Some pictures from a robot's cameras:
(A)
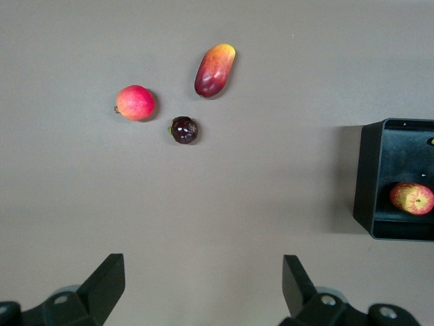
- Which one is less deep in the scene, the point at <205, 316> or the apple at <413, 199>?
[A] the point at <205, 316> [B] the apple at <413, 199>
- B
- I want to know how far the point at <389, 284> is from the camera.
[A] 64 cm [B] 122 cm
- A
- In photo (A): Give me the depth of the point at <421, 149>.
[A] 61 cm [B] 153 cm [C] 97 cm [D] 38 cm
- A
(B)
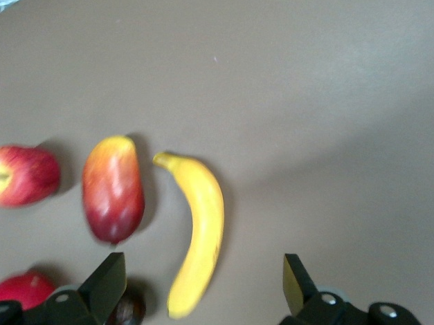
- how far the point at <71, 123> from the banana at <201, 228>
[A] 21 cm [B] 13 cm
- A
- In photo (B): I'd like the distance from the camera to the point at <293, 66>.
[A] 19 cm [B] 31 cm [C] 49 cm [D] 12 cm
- B
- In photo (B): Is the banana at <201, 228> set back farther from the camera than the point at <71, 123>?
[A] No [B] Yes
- A
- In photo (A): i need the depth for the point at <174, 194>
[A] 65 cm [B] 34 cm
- A
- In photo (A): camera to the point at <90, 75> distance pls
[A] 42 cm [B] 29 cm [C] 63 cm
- C
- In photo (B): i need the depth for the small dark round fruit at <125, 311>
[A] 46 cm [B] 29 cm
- B
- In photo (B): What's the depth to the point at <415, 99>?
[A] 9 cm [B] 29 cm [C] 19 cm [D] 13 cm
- B
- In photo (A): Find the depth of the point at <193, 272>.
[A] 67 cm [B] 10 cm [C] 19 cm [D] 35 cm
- A
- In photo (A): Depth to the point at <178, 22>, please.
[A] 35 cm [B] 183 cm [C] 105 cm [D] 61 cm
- D
